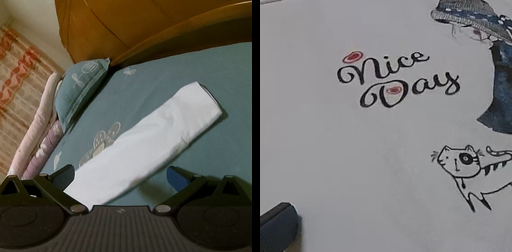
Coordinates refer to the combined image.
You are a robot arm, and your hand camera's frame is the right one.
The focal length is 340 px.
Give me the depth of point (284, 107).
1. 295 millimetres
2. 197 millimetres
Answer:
2
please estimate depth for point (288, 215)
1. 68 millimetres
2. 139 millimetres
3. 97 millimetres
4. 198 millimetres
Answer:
2
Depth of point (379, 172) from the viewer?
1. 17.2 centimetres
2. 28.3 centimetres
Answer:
1
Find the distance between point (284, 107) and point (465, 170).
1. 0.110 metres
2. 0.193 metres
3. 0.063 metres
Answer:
1
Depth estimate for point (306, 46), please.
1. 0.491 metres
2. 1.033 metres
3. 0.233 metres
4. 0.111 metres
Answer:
3
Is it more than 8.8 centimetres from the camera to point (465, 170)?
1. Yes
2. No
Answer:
1
